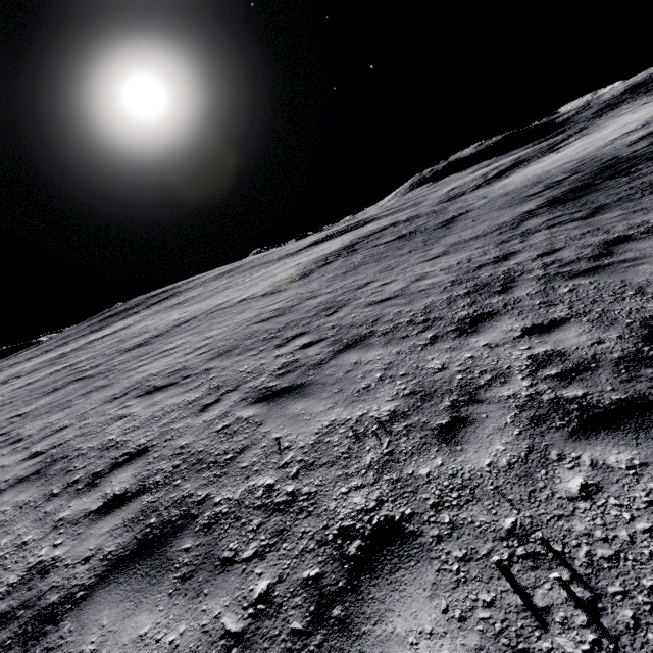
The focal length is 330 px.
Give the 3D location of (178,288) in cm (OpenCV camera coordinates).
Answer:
(-2921, -753, 6425)

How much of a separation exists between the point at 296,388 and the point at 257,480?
1.86 meters

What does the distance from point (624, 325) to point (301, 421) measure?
4051 millimetres

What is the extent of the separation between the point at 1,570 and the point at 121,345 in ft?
61.2

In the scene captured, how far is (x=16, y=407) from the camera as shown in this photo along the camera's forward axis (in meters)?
12.2

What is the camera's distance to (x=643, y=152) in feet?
44.6

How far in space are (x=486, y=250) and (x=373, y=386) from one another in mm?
7397

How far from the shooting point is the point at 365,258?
52.5 ft

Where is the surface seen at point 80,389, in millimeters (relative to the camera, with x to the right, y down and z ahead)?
(-8408, 2141, 11141)

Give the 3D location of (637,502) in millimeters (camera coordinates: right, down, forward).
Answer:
(1942, 1100, 2041)

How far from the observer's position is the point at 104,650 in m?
2.29

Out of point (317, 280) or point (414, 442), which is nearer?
point (414, 442)

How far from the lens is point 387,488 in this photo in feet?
9.10

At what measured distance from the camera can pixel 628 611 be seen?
5.28 feet

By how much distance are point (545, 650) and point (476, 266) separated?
7.97m

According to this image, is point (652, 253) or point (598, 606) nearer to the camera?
point (598, 606)

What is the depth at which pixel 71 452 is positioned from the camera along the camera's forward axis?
586 cm

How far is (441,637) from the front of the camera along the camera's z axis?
1755 mm

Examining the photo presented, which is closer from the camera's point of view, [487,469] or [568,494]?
[568,494]

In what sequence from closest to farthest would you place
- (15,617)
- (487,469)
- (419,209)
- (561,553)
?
(561,553), (487,469), (15,617), (419,209)

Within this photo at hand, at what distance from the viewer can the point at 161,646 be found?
219 cm

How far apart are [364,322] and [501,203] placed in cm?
1362

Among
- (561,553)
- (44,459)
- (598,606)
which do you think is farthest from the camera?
(44,459)
